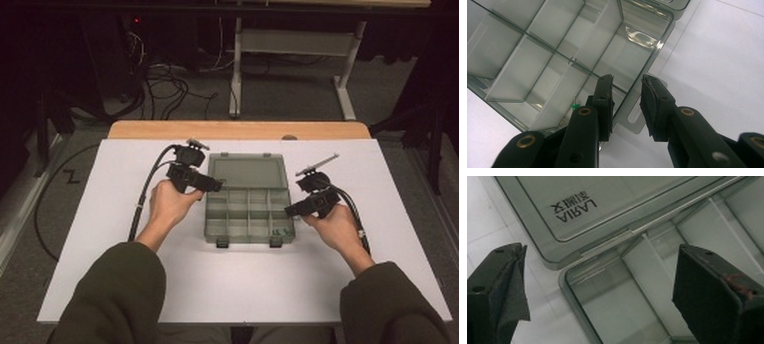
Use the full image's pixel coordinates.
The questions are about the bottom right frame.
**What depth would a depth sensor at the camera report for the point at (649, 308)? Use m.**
about 0.185 metres

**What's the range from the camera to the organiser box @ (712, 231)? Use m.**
about 0.179 metres

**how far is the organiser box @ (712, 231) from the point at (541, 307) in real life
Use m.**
about 0.114 metres

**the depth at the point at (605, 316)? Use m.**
about 0.176 metres

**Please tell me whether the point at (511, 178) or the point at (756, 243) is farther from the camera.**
the point at (756, 243)

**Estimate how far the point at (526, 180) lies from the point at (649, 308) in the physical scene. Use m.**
about 0.118 metres

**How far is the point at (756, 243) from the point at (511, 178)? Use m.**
about 0.180 metres

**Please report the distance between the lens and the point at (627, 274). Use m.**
about 0.186 metres

